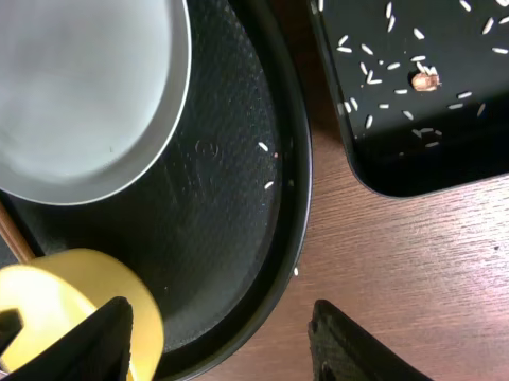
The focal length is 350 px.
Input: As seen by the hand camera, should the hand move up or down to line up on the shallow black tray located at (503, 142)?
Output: Up.
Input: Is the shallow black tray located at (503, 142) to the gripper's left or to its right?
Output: Right.
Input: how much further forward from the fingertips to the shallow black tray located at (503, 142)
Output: ~94 mm.
